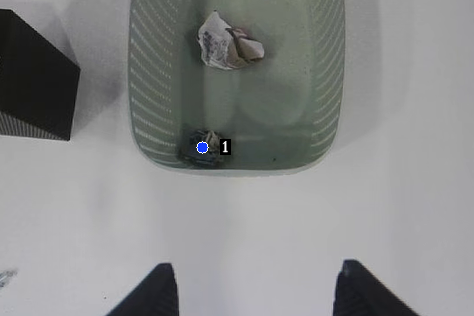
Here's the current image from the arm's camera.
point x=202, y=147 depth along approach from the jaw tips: 255 mm
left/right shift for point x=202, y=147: Left 39 mm
